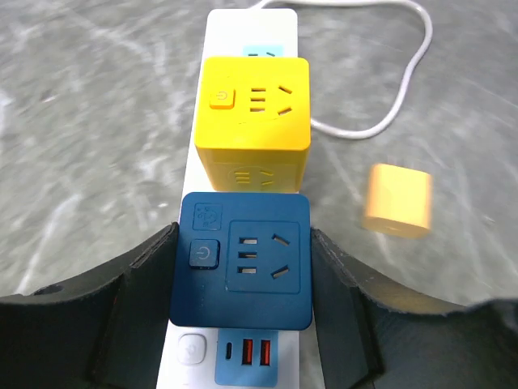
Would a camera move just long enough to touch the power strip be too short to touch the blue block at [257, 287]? No.
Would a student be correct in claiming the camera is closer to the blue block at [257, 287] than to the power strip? Yes.
